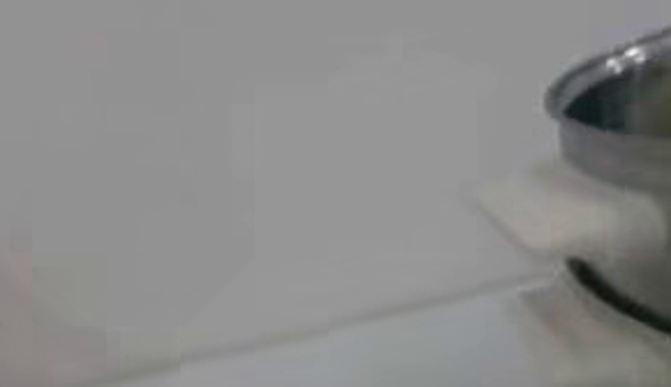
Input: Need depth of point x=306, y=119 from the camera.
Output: Maybe 63.2 cm.
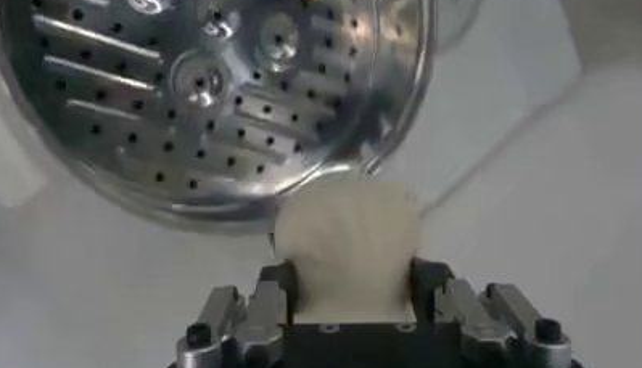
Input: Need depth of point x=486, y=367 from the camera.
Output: Maybe 14.8 cm.
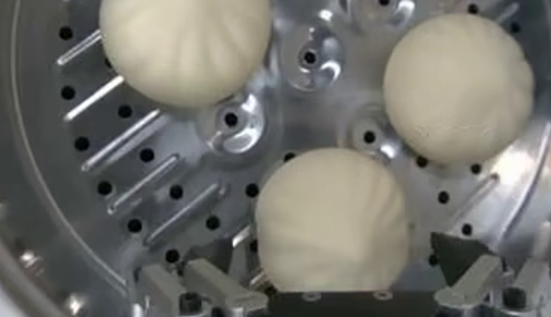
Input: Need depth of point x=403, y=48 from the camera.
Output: Maybe 23.2 cm.
